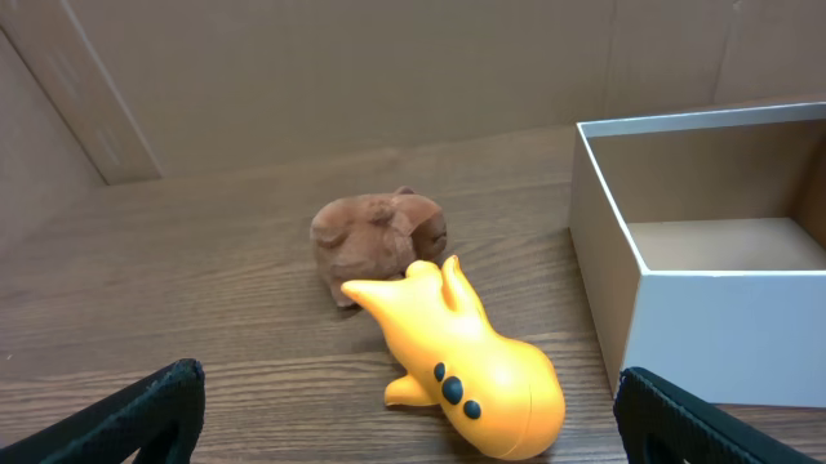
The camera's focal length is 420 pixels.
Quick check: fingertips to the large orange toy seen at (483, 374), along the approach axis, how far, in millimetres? about 82 millimetres
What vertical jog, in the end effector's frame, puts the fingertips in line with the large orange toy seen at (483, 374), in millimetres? down 79 millimetres
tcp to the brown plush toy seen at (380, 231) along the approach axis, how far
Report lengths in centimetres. about 22.3 centimetres
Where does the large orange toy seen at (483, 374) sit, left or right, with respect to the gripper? right
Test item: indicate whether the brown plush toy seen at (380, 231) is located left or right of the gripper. left
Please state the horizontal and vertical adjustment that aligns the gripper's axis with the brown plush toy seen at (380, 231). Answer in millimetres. left 27 millimetres, down 70 millimetres
